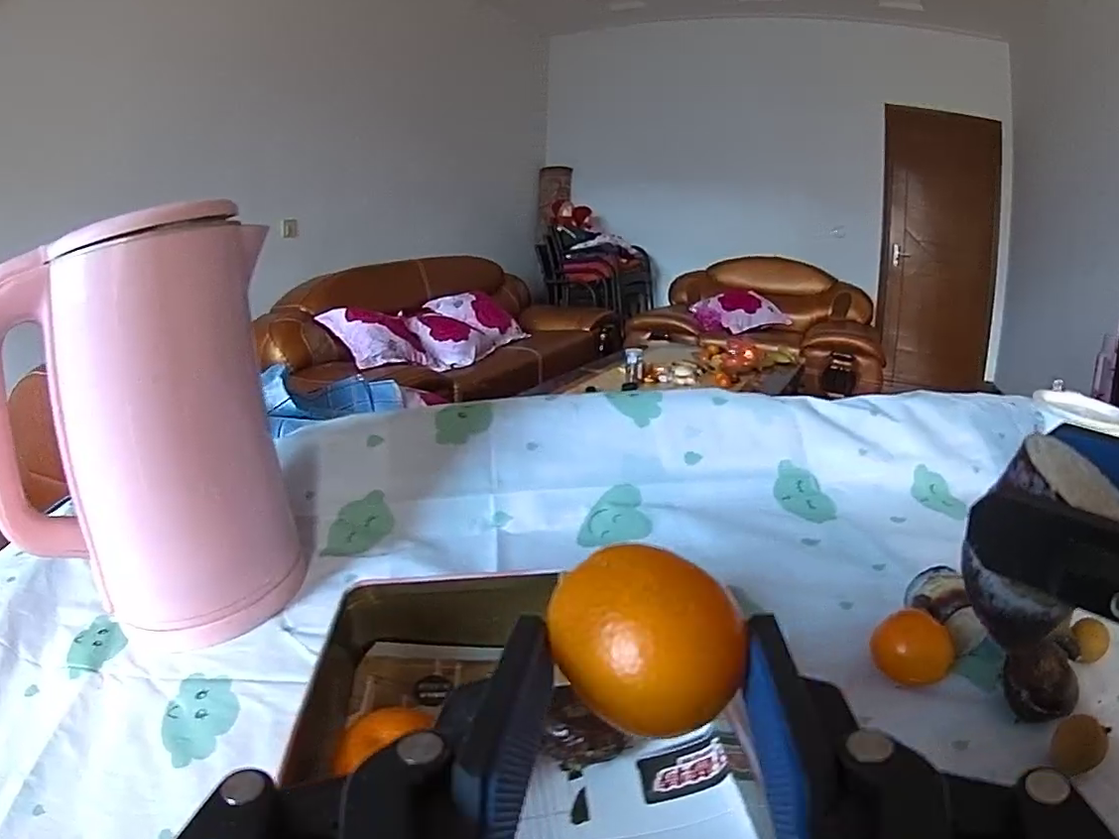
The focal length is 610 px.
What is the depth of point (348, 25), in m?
2.225
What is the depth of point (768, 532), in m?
0.402
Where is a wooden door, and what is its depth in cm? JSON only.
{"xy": [941, 248], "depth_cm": 368.5}
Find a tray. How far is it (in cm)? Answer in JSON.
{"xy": [426, 595], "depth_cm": 26.0}
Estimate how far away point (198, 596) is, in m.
0.254
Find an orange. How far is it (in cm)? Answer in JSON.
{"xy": [647, 640], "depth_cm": 10.2}
